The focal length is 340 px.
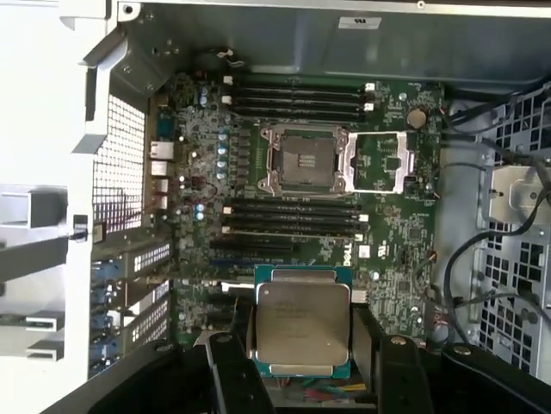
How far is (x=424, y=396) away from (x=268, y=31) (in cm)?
27.0

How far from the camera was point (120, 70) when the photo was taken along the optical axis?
248 millimetres

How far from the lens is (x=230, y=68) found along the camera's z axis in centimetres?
35.5

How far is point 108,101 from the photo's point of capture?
0.237m

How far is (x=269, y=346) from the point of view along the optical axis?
0.519 feet

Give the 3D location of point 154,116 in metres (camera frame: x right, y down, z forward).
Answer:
(-0.126, -0.098, 0.351)

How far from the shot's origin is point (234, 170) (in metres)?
0.370

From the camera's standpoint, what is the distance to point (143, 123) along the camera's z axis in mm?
330

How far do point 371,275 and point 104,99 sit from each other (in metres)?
0.302

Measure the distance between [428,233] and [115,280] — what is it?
12.36 inches

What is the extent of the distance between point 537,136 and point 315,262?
24.2cm

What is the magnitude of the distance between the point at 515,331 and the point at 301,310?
0.932ft

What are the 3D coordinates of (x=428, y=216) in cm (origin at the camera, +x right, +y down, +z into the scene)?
(16.7, 0.5, 37.2)

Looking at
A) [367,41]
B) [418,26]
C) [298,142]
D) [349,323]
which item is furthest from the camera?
[298,142]

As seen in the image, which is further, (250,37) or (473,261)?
(473,261)

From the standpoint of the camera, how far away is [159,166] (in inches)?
13.51

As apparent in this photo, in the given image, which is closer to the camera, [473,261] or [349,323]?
[349,323]

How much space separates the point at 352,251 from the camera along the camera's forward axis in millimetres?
374

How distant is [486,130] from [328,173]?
19.0cm

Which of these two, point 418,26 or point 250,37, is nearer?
point 418,26

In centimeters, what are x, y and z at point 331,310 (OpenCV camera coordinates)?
(2.6, 4.6, 15.7)

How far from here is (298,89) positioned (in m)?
0.364

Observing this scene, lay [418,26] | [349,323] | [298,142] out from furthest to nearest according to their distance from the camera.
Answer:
[298,142]
[418,26]
[349,323]
